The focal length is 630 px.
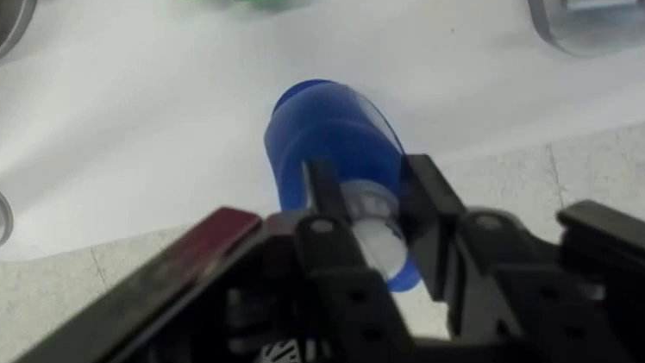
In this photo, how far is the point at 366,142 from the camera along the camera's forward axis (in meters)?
0.192

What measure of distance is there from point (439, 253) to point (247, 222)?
0.046 meters

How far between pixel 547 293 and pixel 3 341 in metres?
0.970

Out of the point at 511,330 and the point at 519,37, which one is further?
the point at 519,37

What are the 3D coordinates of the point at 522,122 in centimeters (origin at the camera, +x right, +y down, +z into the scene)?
(9.2, -2.8, 30.3)

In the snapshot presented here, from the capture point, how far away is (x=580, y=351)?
91mm

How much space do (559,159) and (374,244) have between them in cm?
62.4

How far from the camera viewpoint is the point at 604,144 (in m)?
0.723

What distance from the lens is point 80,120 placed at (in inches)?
12.62

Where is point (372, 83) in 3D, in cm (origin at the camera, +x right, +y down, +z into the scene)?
(2.3, -4.7, 30.2)

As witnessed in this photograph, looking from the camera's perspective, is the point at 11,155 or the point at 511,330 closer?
the point at 511,330

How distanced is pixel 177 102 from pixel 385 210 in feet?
0.580

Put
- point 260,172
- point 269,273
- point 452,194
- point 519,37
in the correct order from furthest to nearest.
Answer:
1. point 260,172
2. point 519,37
3. point 452,194
4. point 269,273

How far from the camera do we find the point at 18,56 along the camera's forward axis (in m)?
0.310

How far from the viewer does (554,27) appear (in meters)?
0.272

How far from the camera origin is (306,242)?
123 mm

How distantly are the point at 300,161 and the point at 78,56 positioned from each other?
0.175 metres

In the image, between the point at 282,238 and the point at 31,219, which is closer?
the point at 282,238

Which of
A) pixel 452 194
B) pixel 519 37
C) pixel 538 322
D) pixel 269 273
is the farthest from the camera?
pixel 519 37

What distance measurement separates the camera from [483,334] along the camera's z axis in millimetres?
114

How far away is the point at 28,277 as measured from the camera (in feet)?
2.831

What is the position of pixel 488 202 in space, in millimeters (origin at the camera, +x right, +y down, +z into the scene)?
(188, 23, 750)

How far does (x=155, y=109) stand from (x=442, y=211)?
21.1 cm
